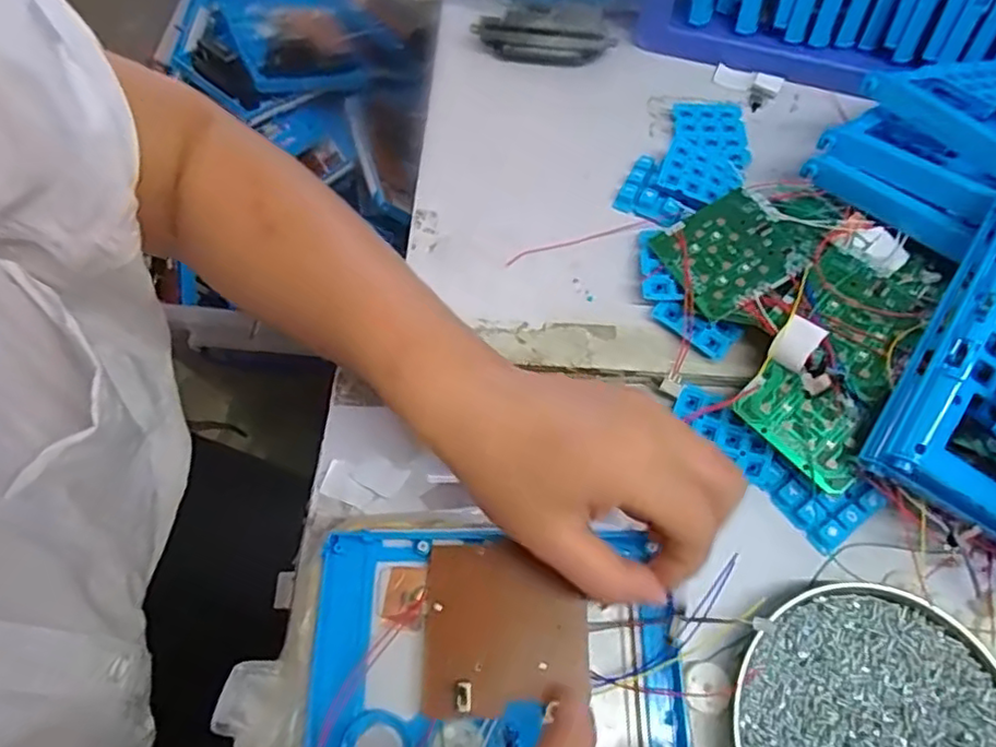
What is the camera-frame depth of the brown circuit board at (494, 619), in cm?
30.1
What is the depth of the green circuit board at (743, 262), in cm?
39.8
